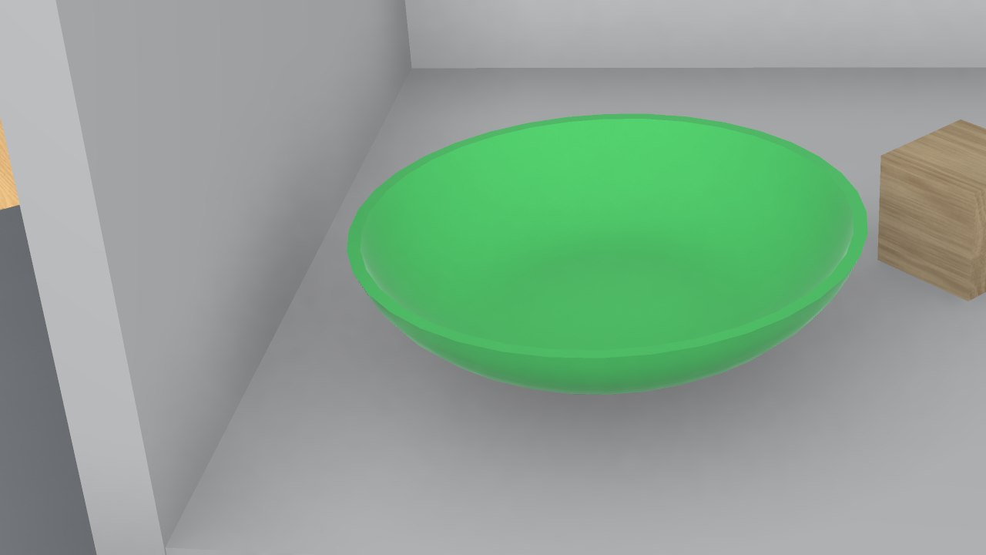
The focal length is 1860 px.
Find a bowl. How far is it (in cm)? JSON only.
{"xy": [608, 250], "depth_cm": 44.8}
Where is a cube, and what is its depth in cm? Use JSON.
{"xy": [937, 209], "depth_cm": 42.0}
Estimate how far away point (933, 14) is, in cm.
53.0
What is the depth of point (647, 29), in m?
0.547
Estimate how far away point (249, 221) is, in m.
0.412
